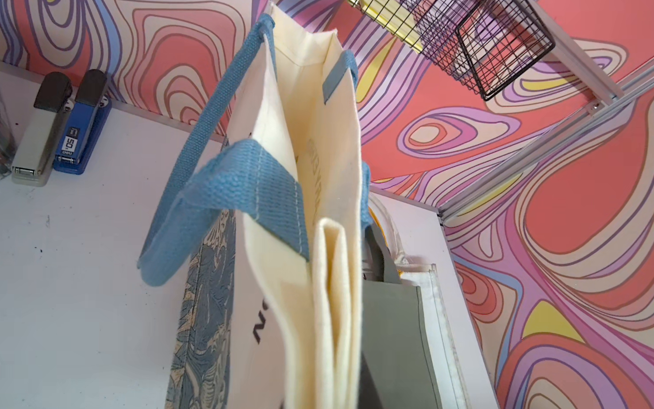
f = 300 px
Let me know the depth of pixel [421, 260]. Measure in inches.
28.9
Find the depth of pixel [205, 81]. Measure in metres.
0.520
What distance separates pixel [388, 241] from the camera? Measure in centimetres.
69.5
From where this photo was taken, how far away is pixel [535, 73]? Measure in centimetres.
57.4
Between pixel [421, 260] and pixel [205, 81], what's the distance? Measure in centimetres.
59.7
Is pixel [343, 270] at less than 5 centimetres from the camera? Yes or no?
no
